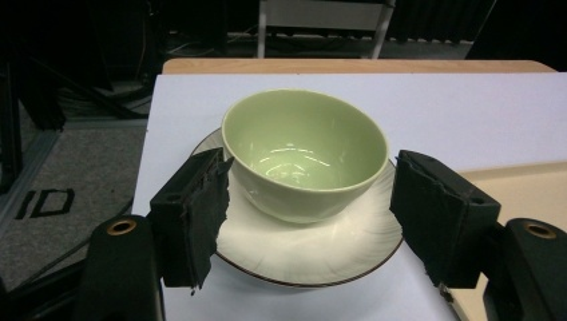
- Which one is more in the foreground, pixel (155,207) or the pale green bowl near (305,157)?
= pixel (155,207)
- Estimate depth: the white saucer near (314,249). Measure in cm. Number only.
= 21.7
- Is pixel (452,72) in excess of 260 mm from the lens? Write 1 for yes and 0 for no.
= 1
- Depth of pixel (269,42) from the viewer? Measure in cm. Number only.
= 202.4
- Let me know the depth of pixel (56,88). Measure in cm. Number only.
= 119.9
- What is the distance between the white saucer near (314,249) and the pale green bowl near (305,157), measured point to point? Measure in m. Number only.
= 0.095
